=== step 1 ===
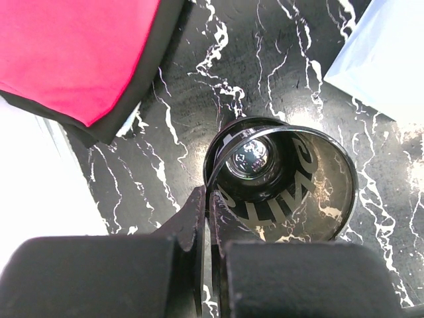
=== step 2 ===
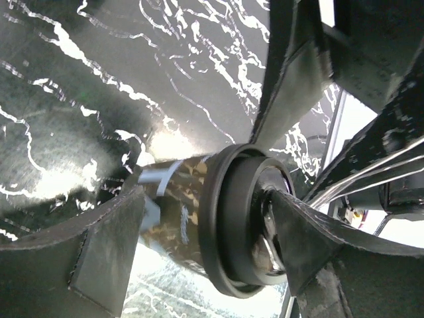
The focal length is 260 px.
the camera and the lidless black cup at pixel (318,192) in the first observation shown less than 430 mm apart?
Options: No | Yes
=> Yes
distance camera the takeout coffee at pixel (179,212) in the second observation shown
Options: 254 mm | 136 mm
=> 136 mm
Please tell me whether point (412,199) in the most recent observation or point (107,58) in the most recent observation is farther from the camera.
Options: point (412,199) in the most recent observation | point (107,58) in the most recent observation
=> point (412,199) in the most recent observation
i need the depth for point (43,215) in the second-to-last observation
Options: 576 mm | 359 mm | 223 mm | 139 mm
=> 359 mm
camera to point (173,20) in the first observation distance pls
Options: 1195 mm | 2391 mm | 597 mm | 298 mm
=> 298 mm
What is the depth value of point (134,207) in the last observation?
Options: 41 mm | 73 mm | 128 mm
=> 128 mm
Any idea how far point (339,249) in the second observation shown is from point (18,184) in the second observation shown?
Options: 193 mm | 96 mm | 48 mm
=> 193 mm
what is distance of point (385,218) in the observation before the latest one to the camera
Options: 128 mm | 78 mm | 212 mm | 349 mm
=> 349 mm
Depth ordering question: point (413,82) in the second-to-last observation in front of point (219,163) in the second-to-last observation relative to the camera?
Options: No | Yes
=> No
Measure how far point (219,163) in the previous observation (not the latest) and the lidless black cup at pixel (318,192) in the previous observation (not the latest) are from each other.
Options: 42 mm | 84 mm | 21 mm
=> 84 mm
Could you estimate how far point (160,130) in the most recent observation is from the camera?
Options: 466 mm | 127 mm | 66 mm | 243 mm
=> 243 mm
